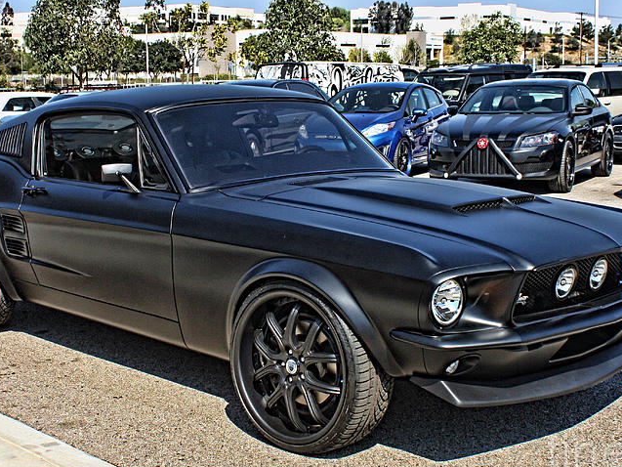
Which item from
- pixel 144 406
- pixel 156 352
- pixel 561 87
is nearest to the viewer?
pixel 144 406

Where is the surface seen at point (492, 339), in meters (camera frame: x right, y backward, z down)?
(0.71, -3.55, 0.41)

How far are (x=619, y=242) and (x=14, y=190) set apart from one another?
348cm

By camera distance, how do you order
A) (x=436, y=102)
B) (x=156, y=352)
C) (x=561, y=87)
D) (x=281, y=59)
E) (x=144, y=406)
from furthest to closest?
(x=281, y=59) → (x=436, y=102) → (x=561, y=87) → (x=156, y=352) → (x=144, y=406)

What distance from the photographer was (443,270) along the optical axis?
3.49m

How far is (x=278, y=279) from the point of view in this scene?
394 centimetres

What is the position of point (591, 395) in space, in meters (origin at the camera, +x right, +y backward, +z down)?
(1.44, -4.66, 0.83)

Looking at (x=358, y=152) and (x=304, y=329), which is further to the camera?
(x=358, y=152)

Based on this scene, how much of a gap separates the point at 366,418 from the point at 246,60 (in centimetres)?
7732

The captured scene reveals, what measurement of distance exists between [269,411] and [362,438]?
0.47 metres

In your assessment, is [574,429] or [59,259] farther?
[59,259]

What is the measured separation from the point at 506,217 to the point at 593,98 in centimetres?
1119

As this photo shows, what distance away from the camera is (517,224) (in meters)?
4.10

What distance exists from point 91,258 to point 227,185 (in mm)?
908

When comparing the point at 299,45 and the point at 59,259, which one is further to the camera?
the point at 299,45

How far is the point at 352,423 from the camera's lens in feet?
12.2

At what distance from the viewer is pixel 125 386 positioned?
4.91 metres

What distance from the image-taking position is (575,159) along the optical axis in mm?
13346

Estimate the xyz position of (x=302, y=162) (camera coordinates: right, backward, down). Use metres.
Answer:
(-0.05, -4.98, -0.39)

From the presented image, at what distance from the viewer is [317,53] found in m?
64.3

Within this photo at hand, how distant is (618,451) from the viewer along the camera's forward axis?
12.9 ft

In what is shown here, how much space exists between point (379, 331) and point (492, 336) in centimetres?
45

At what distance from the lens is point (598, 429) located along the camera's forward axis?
421 centimetres
